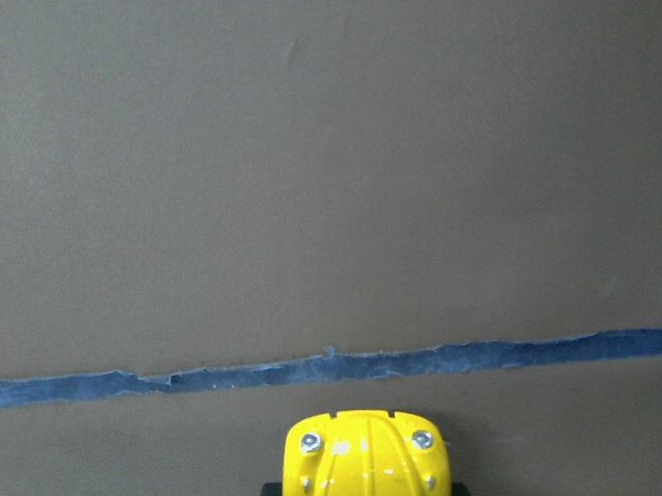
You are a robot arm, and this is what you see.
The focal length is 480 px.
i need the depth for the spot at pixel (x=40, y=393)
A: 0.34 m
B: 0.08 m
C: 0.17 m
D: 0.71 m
C
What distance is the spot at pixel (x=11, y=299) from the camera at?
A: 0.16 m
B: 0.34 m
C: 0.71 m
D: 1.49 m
A
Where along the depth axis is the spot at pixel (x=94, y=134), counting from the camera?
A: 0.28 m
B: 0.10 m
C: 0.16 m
C
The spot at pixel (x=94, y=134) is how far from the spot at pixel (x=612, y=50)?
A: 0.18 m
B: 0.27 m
A
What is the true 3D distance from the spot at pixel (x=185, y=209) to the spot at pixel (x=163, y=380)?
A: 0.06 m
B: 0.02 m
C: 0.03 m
A
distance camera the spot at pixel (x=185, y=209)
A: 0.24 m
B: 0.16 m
B
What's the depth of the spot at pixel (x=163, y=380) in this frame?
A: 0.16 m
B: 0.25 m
A
